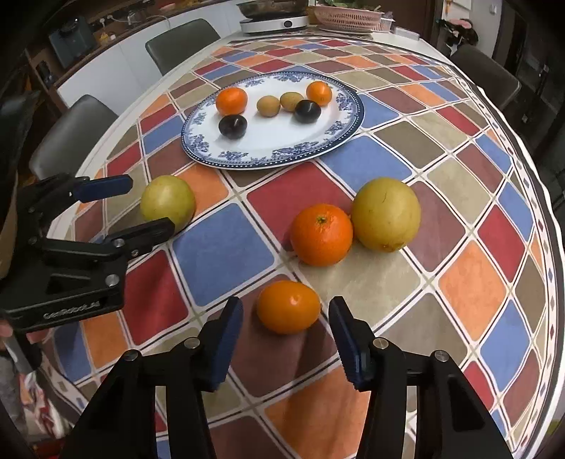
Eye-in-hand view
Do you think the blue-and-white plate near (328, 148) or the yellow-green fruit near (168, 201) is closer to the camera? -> yellow-green fruit
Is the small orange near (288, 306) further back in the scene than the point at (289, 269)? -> no
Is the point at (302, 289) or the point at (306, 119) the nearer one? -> point at (302, 289)
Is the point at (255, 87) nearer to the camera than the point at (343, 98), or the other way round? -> point at (343, 98)
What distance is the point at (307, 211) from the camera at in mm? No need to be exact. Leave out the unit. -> 136
